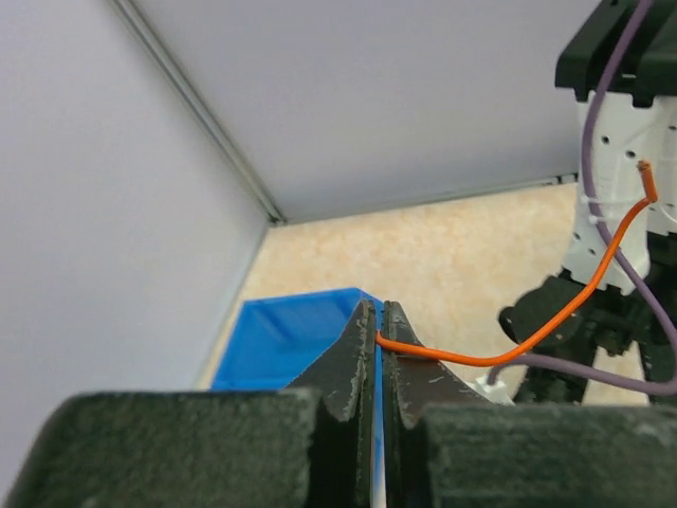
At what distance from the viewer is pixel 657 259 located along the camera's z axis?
1.638ft

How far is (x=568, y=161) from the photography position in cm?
83.0

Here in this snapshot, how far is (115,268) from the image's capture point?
767 millimetres

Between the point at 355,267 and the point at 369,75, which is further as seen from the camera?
the point at 355,267

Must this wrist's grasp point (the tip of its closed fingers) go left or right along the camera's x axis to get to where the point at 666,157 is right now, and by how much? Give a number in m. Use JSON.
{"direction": "right", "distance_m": 0.295}

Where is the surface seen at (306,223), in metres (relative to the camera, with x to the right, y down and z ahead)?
(-0.070, -0.067, 1.035)

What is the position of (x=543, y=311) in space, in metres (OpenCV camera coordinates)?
(0.172, 0.048, 0.369)

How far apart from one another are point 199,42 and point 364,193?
1.418 ft

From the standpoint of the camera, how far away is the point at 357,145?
0.930 m

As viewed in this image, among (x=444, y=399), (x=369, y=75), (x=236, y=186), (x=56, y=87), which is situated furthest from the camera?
(x=236, y=186)

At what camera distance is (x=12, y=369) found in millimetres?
623

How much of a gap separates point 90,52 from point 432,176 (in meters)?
0.637

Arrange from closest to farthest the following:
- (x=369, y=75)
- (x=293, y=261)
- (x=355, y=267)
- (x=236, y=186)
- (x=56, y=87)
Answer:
1. (x=56, y=87)
2. (x=369, y=75)
3. (x=355, y=267)
4. (x=293, y=261)
5. (x=236, y=186)

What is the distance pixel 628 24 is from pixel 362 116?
1.927 feet

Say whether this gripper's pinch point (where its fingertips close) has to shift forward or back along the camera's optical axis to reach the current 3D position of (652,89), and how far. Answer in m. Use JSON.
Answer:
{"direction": "forward", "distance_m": 0.146}

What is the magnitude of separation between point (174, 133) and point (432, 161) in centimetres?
50.4

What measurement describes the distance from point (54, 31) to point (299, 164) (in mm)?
467

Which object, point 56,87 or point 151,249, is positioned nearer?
point 56,87

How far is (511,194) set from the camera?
82.3 centimetres

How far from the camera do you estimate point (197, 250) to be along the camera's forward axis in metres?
0.923

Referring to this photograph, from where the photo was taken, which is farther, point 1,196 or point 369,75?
point 369,75

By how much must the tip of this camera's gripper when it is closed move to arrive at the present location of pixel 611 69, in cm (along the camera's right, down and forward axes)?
(19.1, -15.8, 17.4)

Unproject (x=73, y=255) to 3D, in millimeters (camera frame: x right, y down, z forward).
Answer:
(-389, 2, 707)

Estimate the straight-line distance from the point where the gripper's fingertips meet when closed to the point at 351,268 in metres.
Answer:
0.727

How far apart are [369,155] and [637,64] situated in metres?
0.638

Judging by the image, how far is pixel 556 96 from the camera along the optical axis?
0.744 metres

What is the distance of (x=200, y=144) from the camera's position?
3.146 feet
